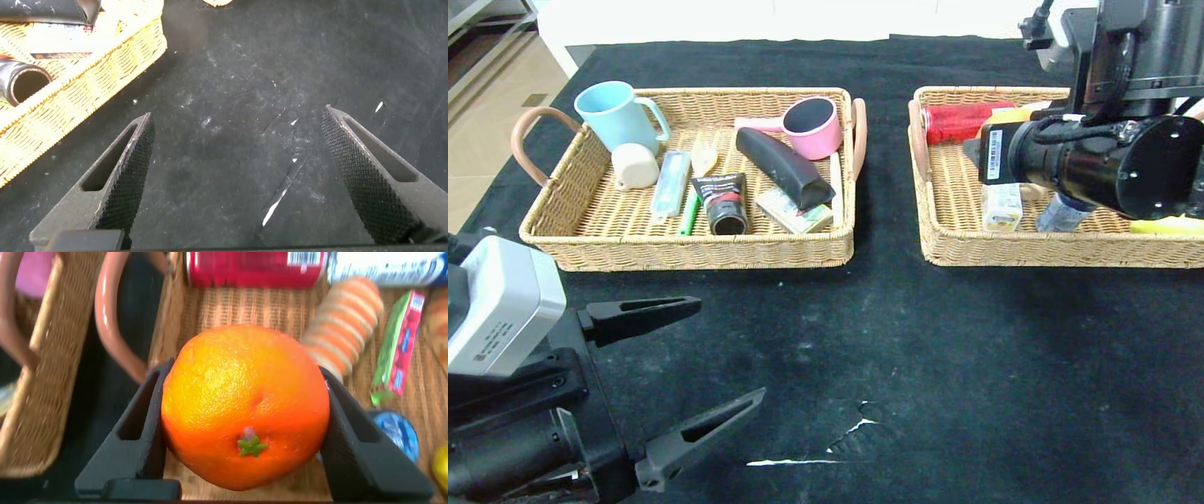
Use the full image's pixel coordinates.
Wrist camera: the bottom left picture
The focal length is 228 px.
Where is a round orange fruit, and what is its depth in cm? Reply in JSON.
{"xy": [245, 407], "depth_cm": 7.9}
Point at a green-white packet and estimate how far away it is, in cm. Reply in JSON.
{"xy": [395, 336], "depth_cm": 24.5}
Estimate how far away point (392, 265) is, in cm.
24.3
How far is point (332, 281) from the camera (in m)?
0.270
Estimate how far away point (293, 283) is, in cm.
25.7
